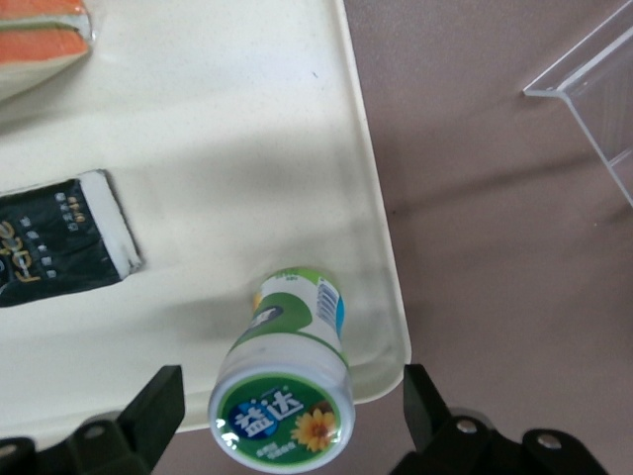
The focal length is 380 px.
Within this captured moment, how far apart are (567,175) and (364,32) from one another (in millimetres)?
122

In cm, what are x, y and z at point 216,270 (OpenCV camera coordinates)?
(-5.8, 1.8, 21.2)

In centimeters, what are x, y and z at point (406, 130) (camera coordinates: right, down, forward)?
(4.2, -5.2, 18.5)

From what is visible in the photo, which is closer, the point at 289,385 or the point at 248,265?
the point at 289,385

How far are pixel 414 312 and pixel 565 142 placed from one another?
116mm

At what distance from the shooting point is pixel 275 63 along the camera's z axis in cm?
17.5

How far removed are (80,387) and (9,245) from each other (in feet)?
0.377

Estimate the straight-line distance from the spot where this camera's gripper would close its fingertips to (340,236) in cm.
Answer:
7.5

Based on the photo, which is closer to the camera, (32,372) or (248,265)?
(248,265)

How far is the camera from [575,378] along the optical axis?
0.759ft

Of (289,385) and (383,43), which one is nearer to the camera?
(289,385)

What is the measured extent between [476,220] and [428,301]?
52 mm

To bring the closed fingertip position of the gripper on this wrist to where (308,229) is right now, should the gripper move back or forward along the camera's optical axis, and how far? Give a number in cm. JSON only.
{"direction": "forward", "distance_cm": 4.7}

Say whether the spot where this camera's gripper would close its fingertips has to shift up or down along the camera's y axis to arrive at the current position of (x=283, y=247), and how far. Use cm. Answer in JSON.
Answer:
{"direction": "up", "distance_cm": 4.8}

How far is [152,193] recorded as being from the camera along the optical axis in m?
0.198

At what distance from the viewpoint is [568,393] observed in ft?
0.772

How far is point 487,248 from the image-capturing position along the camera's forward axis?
0.204m

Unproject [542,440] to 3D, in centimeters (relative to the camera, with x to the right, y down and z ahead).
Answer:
(5.2, 4.8, 8.9)

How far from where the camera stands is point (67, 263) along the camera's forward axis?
18.1cm

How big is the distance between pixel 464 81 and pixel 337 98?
59mm

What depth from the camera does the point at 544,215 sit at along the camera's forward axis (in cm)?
19.7

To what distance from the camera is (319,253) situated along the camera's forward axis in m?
0.206

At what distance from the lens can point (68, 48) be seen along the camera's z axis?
162 mm

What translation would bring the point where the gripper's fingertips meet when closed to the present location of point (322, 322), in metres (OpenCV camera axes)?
(0.011, -0.017, 0.011)

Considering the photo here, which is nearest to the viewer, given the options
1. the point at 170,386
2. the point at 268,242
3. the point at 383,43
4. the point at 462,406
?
the point at 170,386

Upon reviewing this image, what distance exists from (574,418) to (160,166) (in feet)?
0.955

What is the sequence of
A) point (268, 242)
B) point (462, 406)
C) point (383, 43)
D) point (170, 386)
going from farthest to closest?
point (462, 406) > point (268, 242) > point (383, 43) > point (170, 386)
